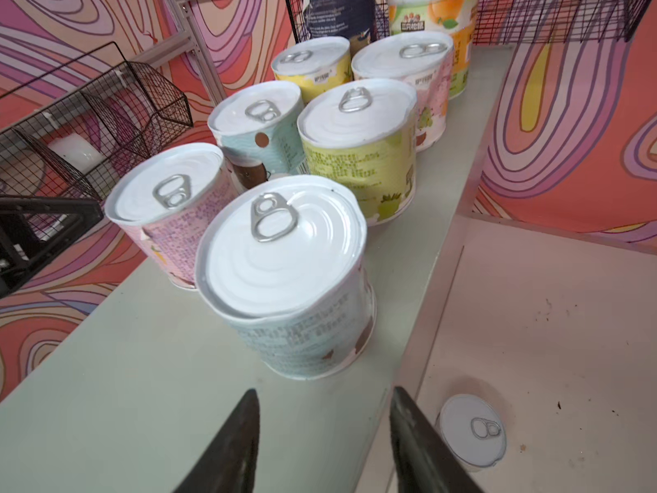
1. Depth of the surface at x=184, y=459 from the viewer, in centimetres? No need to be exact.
13 cm, roughly.
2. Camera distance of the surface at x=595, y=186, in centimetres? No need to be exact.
It's 51 cm away.
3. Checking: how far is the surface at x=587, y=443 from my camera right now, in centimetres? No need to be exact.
Roughly 37 cm from the viewpoint.
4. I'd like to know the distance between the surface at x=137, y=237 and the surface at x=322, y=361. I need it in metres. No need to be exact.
I get 0.12 m.
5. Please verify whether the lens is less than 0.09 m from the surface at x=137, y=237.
No
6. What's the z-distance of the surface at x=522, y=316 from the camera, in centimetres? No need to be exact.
48 cm.
